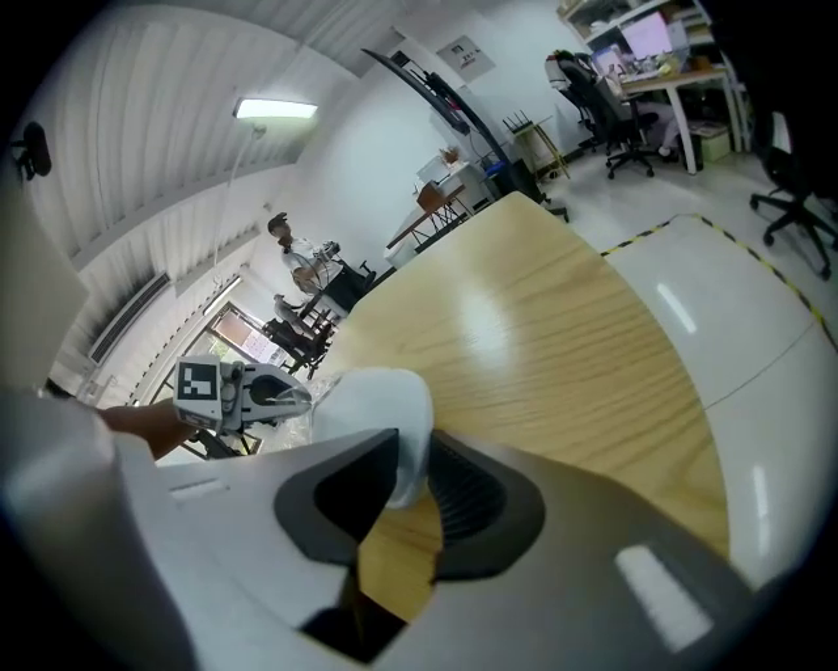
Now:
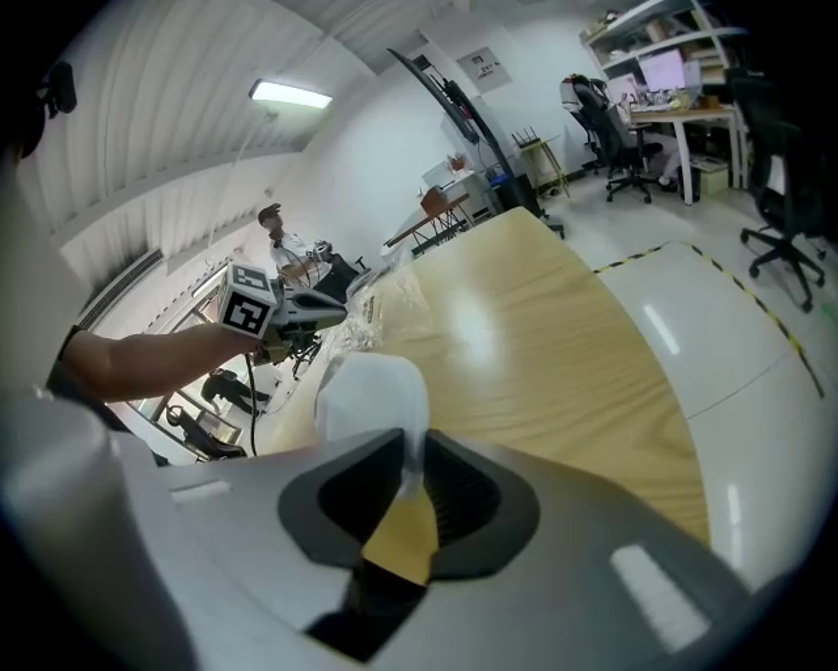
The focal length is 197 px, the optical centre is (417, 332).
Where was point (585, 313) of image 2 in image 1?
[602, 310]
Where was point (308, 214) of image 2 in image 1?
[310, 223]
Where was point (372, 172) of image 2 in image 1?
[367, 175]
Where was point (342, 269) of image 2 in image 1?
[349, 272]
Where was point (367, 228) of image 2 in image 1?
[369, 230]
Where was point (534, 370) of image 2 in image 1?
[542, 386]
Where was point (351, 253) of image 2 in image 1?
[355, 258]
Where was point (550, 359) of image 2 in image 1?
[561, 372]
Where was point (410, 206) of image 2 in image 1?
[408, 205]
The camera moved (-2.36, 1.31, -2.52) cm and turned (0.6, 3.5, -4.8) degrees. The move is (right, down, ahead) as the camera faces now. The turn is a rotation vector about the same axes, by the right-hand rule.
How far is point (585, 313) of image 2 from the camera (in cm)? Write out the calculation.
In image 1: (602, 310)
Lens distortion: too large to triangulate
Estimated depth ~ 14.6 cm
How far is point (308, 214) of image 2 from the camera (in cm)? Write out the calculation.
In image 1: (310, 223)
Lens distortion: too large to triangulate
Estimated depth ~ 313.4 cm
